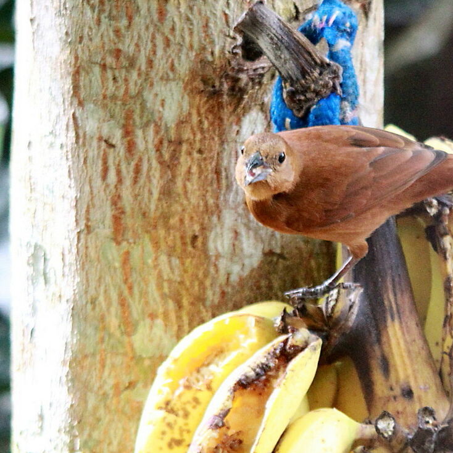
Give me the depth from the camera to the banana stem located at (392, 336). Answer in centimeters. 42.7 centimeters
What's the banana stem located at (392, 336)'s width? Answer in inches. 1.6 inches
